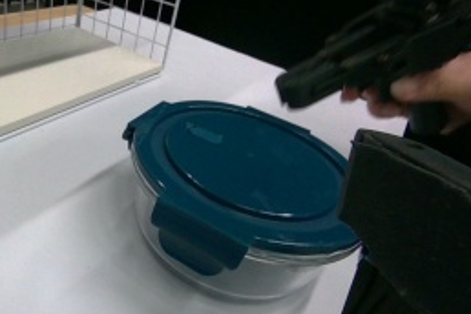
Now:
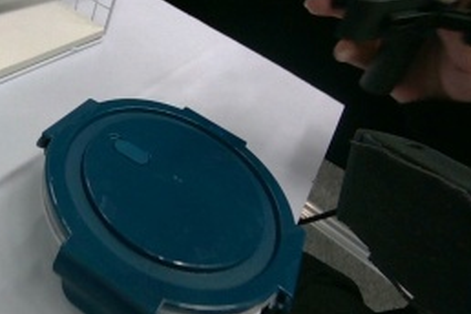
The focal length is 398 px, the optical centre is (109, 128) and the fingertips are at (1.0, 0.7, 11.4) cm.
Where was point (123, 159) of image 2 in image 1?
[199, 140]
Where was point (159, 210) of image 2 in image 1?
[238, 175]
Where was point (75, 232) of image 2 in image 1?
[168, 187]
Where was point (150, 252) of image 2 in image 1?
[236, 204]
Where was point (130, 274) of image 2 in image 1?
[221, 218]
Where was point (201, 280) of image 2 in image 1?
[287, 225]
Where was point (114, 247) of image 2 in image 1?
[202, 199]
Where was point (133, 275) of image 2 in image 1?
[224, 218]
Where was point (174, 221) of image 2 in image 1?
[253, 183]
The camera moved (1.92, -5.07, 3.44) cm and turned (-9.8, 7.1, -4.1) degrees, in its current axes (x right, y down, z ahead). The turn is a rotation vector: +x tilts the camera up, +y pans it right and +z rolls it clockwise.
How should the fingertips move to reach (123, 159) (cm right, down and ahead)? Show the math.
In image 1: (199, 140)
Lens distortion: small
Corrected for the turn = (199, 140) rotated by (9.8, -7.1, 4.1) degrees = (150, 77)
Disparity in y = 77 - 159 = -82 px
Pixels from centre = 77 - 128 = -51 px
Depth = (focal length × move down - pixels from centre × move ahead) / disparity = (398 × (-5.07) - (-51) × 3.44) / (-82) = (-2017.86 - (-175.44)) / (-82) = -1842.42 / (-82) = 22.5 cm
Right of the camera = (x - centre x) × depth / focal length = (123 - 109) × 22.5 / 398 = 0.8 cm
Down from the camera = (y - centre y) × depth / focal length = (159 - 128) × 22.5 / 398 = 1.8 cm
Offset = (right, down, depth) - fingertips = (0.8, 1.8, 22.5) - (1.0, 0.7, 11.4) = (-0.2, 1.1, 11.1) cm
Would closing now pinch that exact spot? no
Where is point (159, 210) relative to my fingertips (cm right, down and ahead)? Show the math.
In image 1: (238, 175)
Lens distortion: small
Corrected for the turn = (238, 175) rotated by (9.8, -7.1, 4.1) degrees = (183, 113)
Disparity in y = 113 - 210 = -97 px
Pixels from centre = 113 - 128 = -15 px
Depth = (focal length × move down - pixels from centre × move ahead) / disparity = (398 × (-5.07) - (-15) × 3.44) / (-97) = (-2017.86 - (-51.6)) / (-97) = -1966.26 / (-97) = 20.3 cm
Right of the camera = (x - centre x) × depth / focal length = (159 - 109) × 20.3 / 398 = 2.6 cm
Down from the camera = (y - centre y) × depth / focal length = (210 - 128) × 20.3 / 398 = 4.2 cm
Offset = (right, down, depth) - fingertips = (2.6, 4.2, 20.3) - (1.0, 0.7, 11.4) = (1.6, 3.5, 8.9) cm
Would closing now pinch that exact spot? no
